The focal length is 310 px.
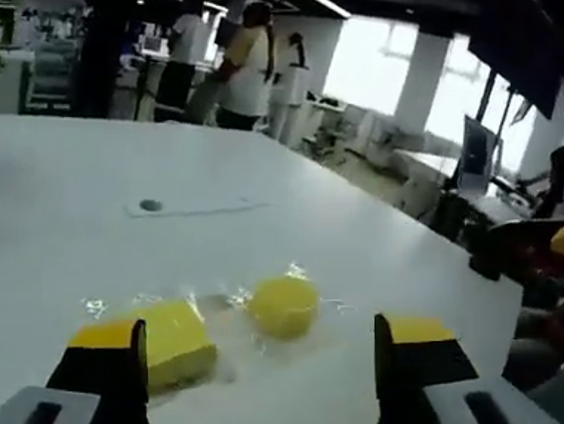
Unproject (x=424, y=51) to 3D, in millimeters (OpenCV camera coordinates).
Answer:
(2484, -2632, 4436)

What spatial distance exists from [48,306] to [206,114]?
6.914 ft

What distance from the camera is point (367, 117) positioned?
4.953m

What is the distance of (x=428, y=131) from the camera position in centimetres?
458.6

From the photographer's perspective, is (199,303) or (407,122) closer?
(199,303)

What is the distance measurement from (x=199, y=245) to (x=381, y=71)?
5.538 m

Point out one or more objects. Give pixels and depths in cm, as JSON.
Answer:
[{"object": "square block", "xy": [168, 338], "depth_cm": 25.4}, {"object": "round block", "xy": [284, 304], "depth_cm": 35.6}]

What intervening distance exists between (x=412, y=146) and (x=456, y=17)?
225.3 centimetres

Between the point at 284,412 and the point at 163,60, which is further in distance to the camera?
the point at 163,60

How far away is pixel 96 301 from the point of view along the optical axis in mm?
300

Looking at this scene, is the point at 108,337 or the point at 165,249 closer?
the point at 108,337

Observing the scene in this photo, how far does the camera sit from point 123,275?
1.169 ft

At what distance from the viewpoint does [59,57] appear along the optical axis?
2173mm

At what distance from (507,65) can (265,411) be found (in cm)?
104.4

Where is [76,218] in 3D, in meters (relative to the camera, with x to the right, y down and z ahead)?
(-0.318, 0.019, 0.414)

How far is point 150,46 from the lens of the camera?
9.410 feet

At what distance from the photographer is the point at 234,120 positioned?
6.983 ft

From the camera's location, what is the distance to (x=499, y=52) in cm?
67.8
